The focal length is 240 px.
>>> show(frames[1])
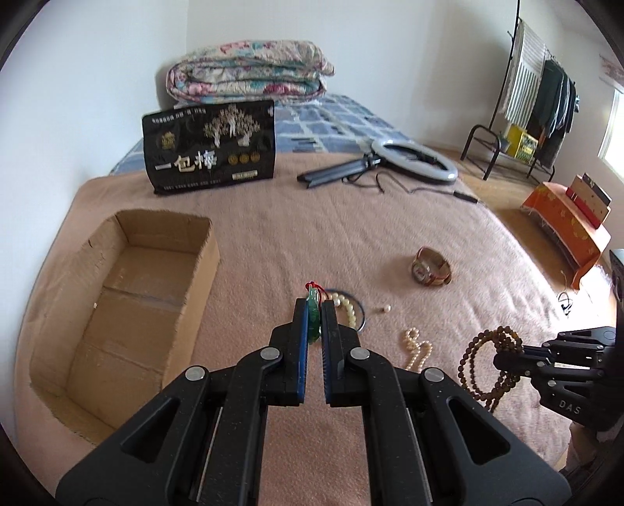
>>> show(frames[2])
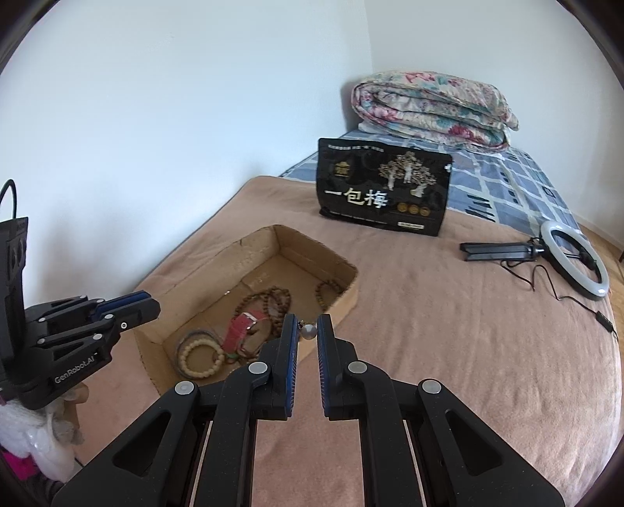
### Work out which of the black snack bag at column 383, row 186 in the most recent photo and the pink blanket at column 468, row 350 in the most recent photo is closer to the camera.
The pink blanket

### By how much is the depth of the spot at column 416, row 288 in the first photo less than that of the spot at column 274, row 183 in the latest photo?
0.287m

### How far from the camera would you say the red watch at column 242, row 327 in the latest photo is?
0.235m

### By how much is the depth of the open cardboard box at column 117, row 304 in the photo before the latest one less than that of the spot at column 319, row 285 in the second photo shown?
0.117m

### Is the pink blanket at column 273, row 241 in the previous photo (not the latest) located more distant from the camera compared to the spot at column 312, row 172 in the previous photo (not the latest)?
Nope

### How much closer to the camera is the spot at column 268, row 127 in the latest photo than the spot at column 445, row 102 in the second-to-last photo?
0.891m

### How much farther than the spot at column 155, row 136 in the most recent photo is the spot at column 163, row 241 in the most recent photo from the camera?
0.091m

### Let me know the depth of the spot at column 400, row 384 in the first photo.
0.067m

